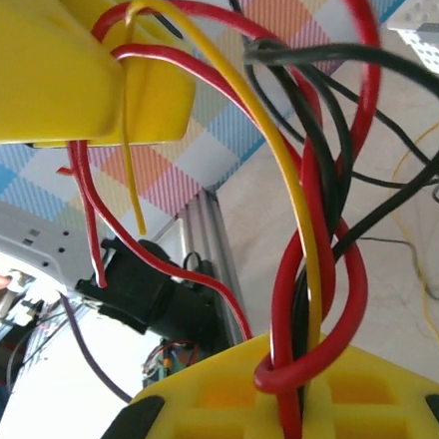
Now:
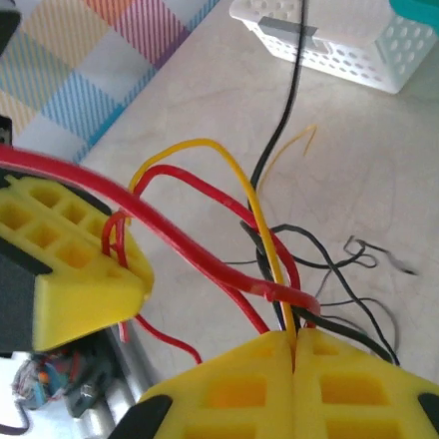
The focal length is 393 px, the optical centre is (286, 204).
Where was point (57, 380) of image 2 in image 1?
[177, 368]
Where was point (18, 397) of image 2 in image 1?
[144, 376]
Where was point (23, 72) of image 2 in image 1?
[199, 93]
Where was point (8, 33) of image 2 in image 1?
moved
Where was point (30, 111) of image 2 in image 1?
[199, 127]
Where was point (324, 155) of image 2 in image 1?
out of view
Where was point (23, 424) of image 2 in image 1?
hidden
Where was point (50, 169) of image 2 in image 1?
moved
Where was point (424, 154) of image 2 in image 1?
out of view
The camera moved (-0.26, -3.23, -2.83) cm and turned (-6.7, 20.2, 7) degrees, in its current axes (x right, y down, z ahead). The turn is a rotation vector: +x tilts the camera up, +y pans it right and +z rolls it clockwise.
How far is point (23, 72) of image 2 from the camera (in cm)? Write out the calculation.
Same point in image 1: (199, 93)
Lens distortion: small
Without the rotation = (199, 93) rotated by (6.7, -20.2, -7) degrees = (5, 41)
Disparity in y = 41 - 72 = -31 px
Pixels from centre = 41 - 204 = -163 px
Depth = (focal length * move down - pixels from centre * move ahead) / disparity = (393 * (-3.23) - (-163) * (-2.83)) / (-31) = (-1269.39 - 461.29) / (-31) = -1730.68 / (-31) = 55.8 cm
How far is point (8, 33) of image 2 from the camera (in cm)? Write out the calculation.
Same point in image 1: it moved, so can't triangulate
Depth ~ 12.9 cm
